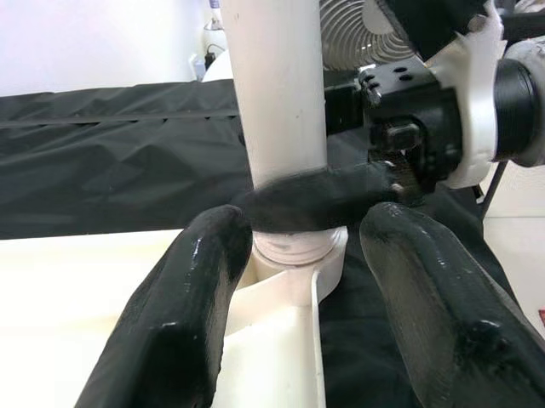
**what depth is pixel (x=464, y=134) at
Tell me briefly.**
The range from the camera to pixel (x=464, y=134) is 14.4cm.

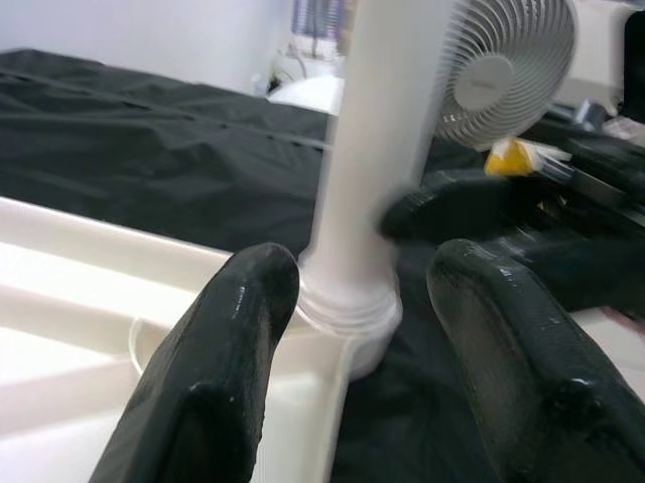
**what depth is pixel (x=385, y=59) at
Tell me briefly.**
The range from the camera to pixel (x=385, y=59) is 15.6cm.

